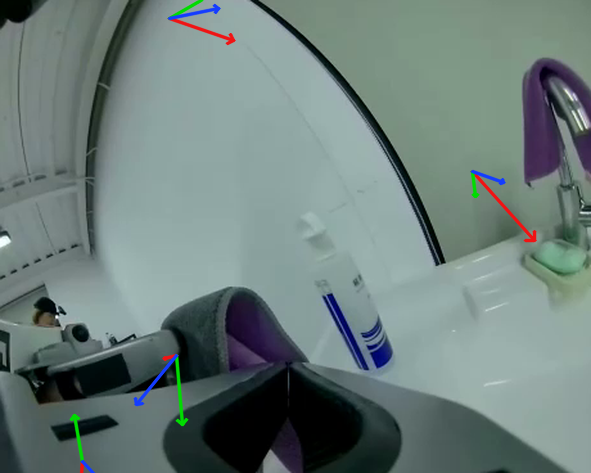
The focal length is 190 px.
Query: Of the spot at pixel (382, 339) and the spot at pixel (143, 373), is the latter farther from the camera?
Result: No.
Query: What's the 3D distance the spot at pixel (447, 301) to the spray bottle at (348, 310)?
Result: The estimated distance from the spray bottle at (348, 310) to the spot at pixel (447, 301) is 20.7 cm.
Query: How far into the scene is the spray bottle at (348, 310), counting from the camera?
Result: The distance from the camera to the spray bottle at (348, 310) comes out to 21.9 cm.
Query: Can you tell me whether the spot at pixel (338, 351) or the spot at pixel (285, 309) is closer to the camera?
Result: The spot at pixel (338, 351) and the spot at pixel (285, 309) differ in depth, and the closer of them is the spot at pixel (338, 351).
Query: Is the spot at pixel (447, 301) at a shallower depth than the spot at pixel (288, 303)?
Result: Yes.
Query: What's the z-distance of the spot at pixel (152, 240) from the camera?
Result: In camera coordinates, the spot at pixel (152, 240) has a depth of 91.2 cm.
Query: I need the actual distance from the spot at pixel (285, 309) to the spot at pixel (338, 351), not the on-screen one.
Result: A straight line from the spot at pixel (285, 309) to the spot at pixel (338, 351) would be 25.1 cm long.
